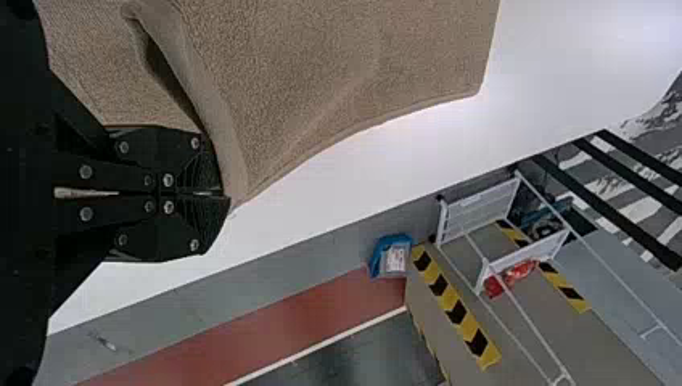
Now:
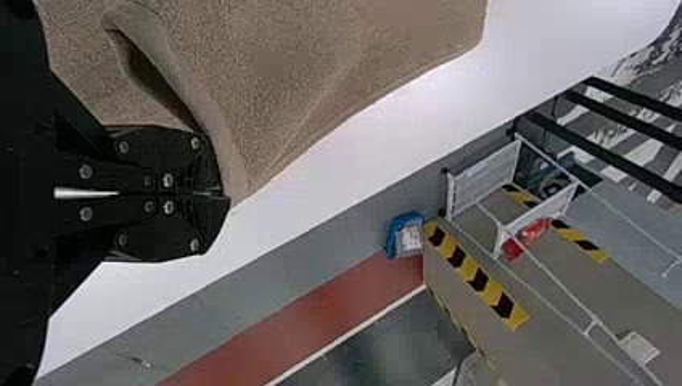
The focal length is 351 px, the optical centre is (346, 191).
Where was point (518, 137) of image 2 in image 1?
[518, 175]
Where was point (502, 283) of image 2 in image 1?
[479, 320]
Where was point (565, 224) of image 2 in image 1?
[553, 268]
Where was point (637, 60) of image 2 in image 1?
[649, 114]
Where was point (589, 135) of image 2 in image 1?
[588, 184]
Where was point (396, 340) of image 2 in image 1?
[370, 356]
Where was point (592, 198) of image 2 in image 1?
[582, 247]
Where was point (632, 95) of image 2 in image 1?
[636, 151]
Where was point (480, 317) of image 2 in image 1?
[452, 351]
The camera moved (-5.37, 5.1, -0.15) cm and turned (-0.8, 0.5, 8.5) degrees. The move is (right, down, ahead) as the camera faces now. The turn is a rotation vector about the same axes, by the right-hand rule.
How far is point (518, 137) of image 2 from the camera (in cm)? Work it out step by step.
In image 1: (518, 175)
Lens distortion: small
With the camera's turn undone = (518, 175) rotated by (0.8, -0.5, -8.5) degrees = (510, 145)
Shift in x = 510 − 518 = -8 px, too small to triangulate
Estimated depth ≈ 213.7 cm
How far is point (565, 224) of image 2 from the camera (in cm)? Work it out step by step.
In image 1: (553, 268)
Lens distortion: small
With the camera's turn undone = (553, 268) rotated by (0.8, -0.5, -8.5) degrees = (557, 232)
Shift in x = 557 − 565 = -8 px, too small to triangulate
Estimated depth ≈ 216.8 cm
